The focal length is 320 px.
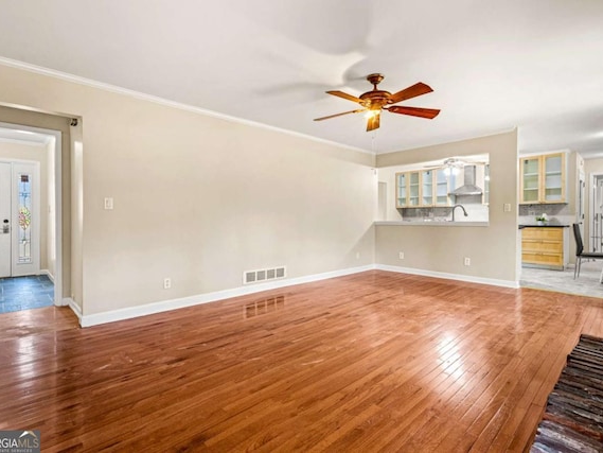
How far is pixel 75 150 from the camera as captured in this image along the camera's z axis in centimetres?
380

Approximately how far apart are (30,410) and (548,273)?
26.2 feet

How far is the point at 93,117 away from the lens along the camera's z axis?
3.48 m

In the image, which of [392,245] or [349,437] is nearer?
[349,437]

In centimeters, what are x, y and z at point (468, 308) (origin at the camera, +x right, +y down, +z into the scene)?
(214, 104, 400)

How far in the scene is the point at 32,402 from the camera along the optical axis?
6.77ft

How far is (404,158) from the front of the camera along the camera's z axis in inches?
255

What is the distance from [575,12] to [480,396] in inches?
107

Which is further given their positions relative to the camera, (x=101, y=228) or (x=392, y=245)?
(x=392, y=245)

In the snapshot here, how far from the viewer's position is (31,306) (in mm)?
4285

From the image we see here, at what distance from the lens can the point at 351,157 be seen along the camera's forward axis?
6.49 metres

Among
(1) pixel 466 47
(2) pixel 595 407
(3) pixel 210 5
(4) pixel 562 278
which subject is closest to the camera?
(2) pixel 595 407

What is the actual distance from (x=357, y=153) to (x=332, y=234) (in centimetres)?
186

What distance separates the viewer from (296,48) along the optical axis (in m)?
2.71

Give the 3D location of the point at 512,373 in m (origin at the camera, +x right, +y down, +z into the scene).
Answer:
(1.57, 1.10, 2.32)

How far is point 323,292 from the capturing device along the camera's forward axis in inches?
194

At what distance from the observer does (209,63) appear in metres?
3.02

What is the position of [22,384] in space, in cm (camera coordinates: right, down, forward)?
(-194, 110, 229)

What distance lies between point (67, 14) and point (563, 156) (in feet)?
27.6

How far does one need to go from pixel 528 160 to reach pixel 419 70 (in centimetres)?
576

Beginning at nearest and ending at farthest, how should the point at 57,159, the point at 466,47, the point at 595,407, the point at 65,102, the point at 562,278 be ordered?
the point at 595,407 < the point at 466,47 < the point at 65,102 < the point at 57,159 < the point at 562,278

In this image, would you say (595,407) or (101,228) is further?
(101,228)

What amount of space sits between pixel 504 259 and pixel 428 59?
3800 mm
